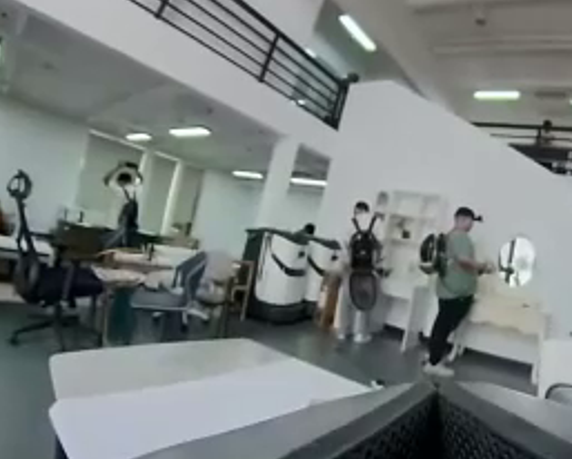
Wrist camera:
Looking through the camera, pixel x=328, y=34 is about twenty-two feet away.
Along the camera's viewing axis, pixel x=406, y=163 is fourteen feet out.
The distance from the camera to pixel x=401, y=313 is thirteen feet.
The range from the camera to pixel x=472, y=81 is twenty-three feet.
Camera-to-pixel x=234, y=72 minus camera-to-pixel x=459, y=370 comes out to three feet.
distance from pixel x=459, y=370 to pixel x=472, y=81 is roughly twenty-four feet
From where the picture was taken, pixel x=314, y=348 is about eleven feet away.
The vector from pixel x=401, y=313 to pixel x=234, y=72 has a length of twelve feet.
